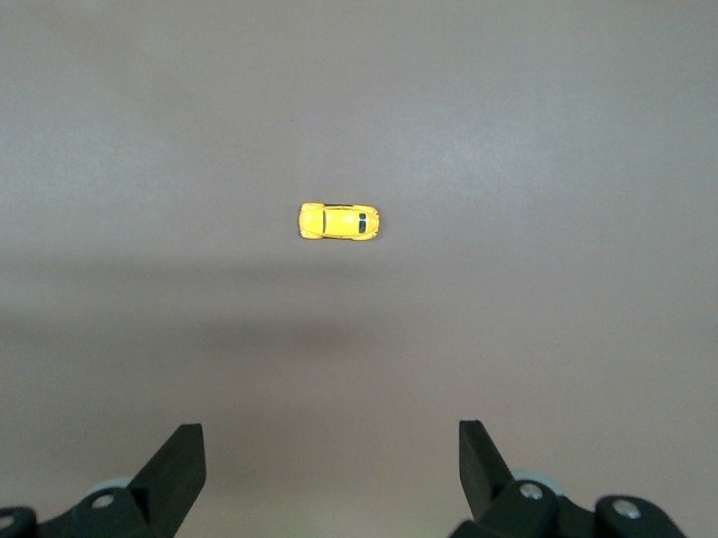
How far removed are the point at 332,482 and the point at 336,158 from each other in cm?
47.3

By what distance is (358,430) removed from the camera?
63.3cm

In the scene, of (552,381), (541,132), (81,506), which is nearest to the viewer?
(81,506)

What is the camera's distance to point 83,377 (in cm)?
65.1

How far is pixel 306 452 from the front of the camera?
64.3 centimetres

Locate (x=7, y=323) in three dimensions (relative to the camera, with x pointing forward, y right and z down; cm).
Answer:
(64.7, -53.4, 7.9)

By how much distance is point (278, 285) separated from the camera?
0.61 m

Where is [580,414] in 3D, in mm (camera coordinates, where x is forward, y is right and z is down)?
(606, 308, 202)

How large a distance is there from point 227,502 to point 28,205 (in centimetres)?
53.1

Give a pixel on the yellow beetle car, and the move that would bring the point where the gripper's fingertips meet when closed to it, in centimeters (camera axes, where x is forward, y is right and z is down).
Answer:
[339, 220], offset (39.3, -1.8, -12.4)

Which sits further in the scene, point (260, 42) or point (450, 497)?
point (450, 497)

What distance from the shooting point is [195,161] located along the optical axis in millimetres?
596

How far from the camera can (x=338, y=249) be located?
59.9cm

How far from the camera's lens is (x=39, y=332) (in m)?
0.65

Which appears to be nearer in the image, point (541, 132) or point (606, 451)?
point (541, 132)

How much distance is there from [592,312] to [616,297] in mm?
36

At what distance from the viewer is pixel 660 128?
0.55 metres

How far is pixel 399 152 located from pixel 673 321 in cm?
43.2
